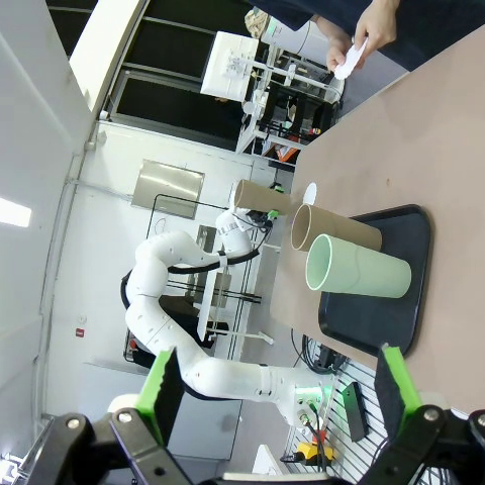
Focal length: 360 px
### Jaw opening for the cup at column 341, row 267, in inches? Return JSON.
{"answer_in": 2.8}

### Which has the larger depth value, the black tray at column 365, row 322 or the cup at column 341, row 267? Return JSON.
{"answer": "black tray"}

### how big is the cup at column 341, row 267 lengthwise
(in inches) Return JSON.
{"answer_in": 6.9}

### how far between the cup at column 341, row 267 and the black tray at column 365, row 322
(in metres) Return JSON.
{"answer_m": 0.211}

